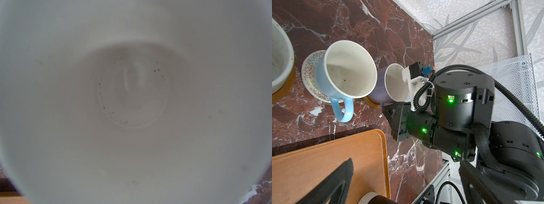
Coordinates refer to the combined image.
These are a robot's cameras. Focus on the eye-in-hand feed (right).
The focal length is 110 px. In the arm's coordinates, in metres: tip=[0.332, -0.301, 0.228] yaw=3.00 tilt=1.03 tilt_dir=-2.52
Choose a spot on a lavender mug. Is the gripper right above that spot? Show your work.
Lavender mug: pixel (380, 88)
Going straight down, the gripper lands at: (323, 142)
Offset right in the image ≈ 0.081 m
Offset up in the image ≈ 0.104 m
Image right, in the arm's axes = (cos(yaw), sin(yaw)) = (cos(3.00), sin(3.00)) = (-0.990, 0.141)
Image up, in the arm's axes = (-sin(yaw), cos(yaw)) = (-0.141, -0.990)
Move = offset right × image right + offset up × image up = 0.081 × (-0.990, 0.141) + 0.104 × (-0.141, -0.990) = (-0.095, -0.092) m
Goal = tip + move = (0.332, -0.301) + (-0.095, -0.092) = (0.237, -0.393) m
Length of the move = √((-0.095)² + (-0.092)²) = 0.132 m
Lined up (within 0.02 m)? 0.132 ≥ 0.02, so no
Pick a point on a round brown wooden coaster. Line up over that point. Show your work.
Round brown wooden coaster: pixel (370, 104)
Going straight down, the gripper lands at: (323, 142)
Offset right in the image ≈ 0.099 m
Offset up in the image ≈ 0.080 m
Image right, in the arm's axes = (cos(yaw), sin(yaw)) = (cos(3.00), sin(3.00)) = (-0.990, 0.141)
Image up, in the arm's axes = (-sin(yaw), cos(yaw)) = (-0.141, -0.990)
Move = offset right × image right + offset up × image up = 0.099 × (-0.990, 0.141) + 0.080 × (-0.141, -0.990) = (-0.109, -0.065) m
Goal = tip + move = (0.332, -0.301) + (-0.109, -0.065) = (0.223, -0.366) m
Length of the move = √((-0.109)² + (-0.065)²) = 0.127 m
Lined up to begin with (within 0.02 m)? 0.127 ≥ 0.02, so no
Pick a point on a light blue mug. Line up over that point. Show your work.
Light blue mug: pixel (322, 75)
Going straight down, the gripper lands at: (323, 142)
Offset right in the image ≈ -0.033 m
Offset up in the image ≈ 0.095 m
Image right, in the arm's axes = (cos(yaw), sin(yaw)) = (cos(3.00), sin(3.00)) = (-0.990, 0.141)
Image up, in the arm's axes = (-sin(yaw), cos(yaw)) = (-0.141, -0.990)
Move = offset right × image right + offset up × image up = -0.033 × (-0.990, 0.141) + 0.095 × (-0.141, -0.990) = (0.019, -0.099) m
Goal = tip + move = (0.332, -0.301) + (0.019, -0.099) = (0.351, -0.400) m
Length of the move = √(0.019² + (-0.099)²) = 0.101 m
Lined up to begin with (within 0.02 m)? 0.101 ≥ 0.02, so no
